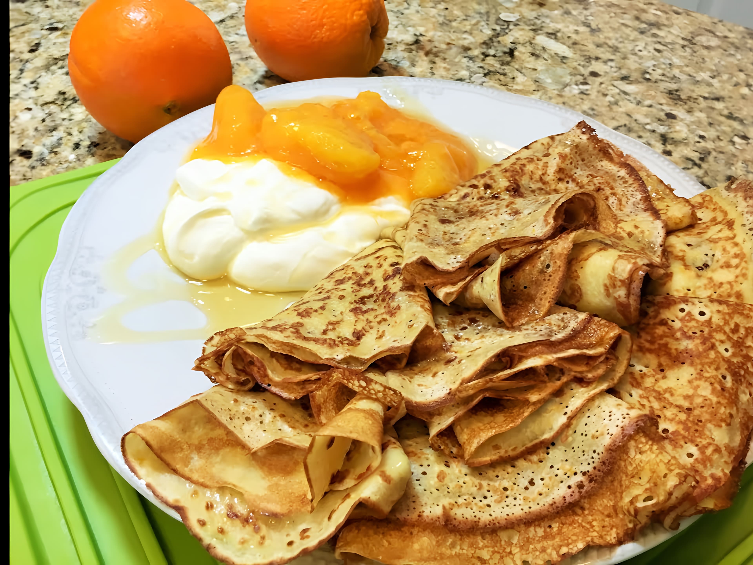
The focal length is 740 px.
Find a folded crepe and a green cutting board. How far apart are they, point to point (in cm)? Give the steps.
Folded crepe: pixel (562, 257), depth ≈ 28.8 cm
Green cutting board: pixel (100, 498), depth ≈ 29.0 cm
Offset across the image ≈ 20.3 cm
Depth offset = 29.0 - 28.8 = 0.2 cm
Total distance = √(offset across the image² + depth offset²) = √(20.3² + 0.2²) = 20.3 cm
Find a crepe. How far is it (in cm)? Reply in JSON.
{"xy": [266, 470], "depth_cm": 25.7}
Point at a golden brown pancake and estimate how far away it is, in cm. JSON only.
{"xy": [255, 527], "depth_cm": 24.4}
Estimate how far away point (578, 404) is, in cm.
26.3
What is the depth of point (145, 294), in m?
0.343
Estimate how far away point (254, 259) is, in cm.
35.2
